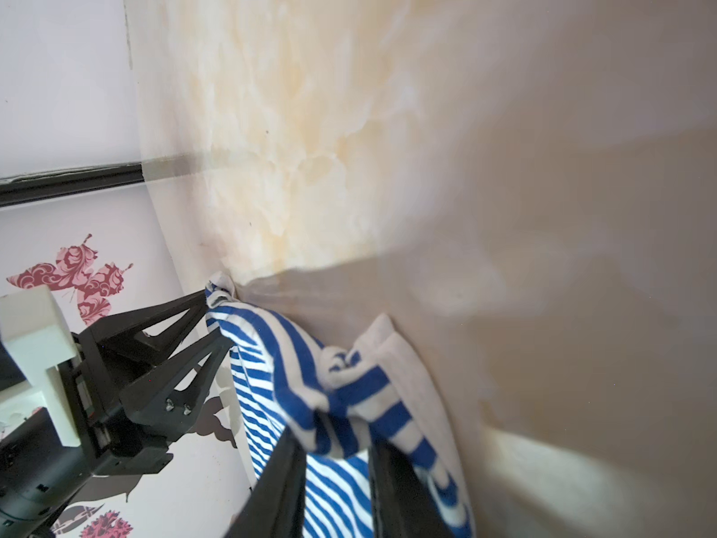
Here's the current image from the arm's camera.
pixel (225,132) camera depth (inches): 5.7
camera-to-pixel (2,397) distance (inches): 5.6
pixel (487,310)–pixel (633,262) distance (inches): 0.9
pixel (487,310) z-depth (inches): 2.5
